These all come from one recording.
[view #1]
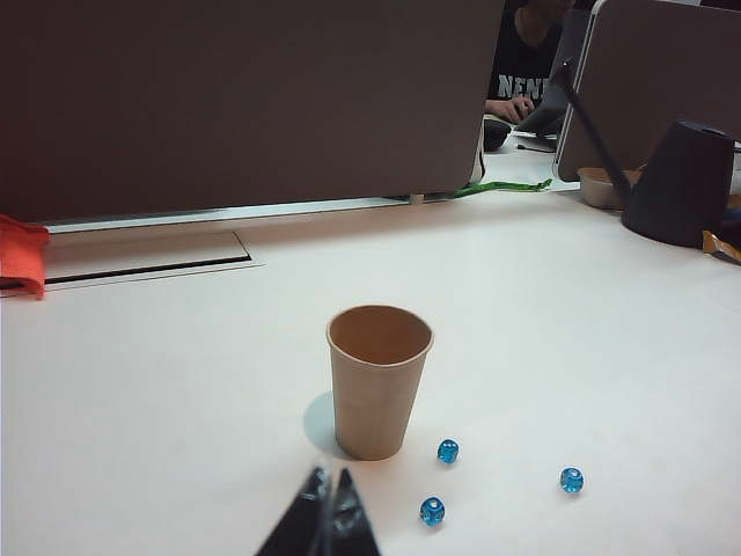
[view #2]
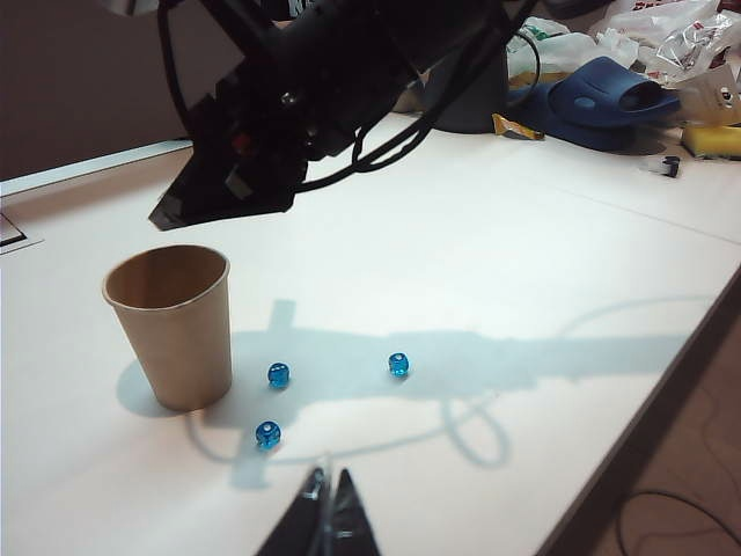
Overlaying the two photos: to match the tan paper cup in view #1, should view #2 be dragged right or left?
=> Right.
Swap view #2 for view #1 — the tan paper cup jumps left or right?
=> Right.
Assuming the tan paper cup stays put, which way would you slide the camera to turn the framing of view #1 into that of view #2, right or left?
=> Right.
